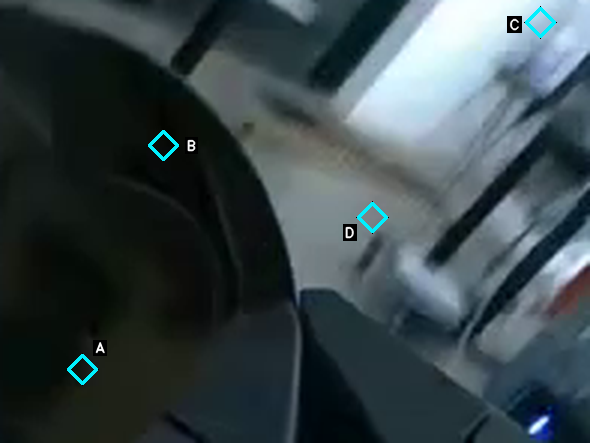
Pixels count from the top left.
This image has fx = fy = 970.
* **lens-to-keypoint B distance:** 11.2 cm
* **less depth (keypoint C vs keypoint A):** keypoint A
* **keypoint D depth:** 446.7 cm
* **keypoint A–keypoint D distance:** 436.4 cm
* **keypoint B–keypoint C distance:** 493.0 cm
